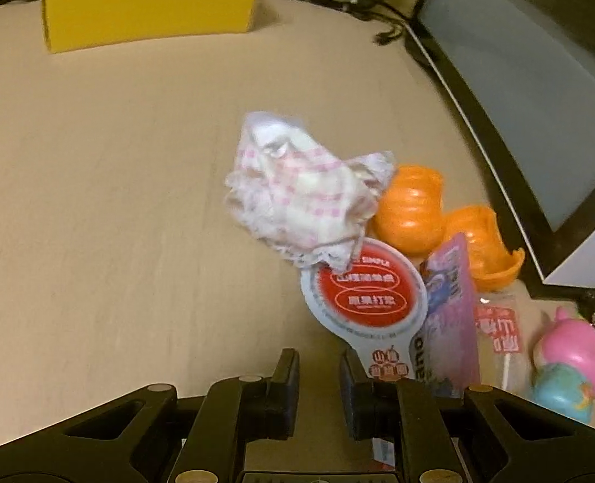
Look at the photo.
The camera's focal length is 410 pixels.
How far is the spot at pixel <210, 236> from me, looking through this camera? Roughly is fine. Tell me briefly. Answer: It's 0.21 m away.
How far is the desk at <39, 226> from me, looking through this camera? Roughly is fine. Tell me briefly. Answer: It's 0.19 m away.
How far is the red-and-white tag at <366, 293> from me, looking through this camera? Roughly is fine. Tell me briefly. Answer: It's 0.20 m away.
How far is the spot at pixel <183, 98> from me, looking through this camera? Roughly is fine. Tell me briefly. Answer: It's 0.28 m away.
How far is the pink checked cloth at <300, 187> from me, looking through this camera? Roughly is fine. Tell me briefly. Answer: It's 0.18 m away.
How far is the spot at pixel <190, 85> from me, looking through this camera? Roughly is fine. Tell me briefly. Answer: It's 0.29 m away.
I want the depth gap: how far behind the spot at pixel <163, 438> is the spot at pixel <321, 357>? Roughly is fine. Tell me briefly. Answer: The gap is 0.11 m.
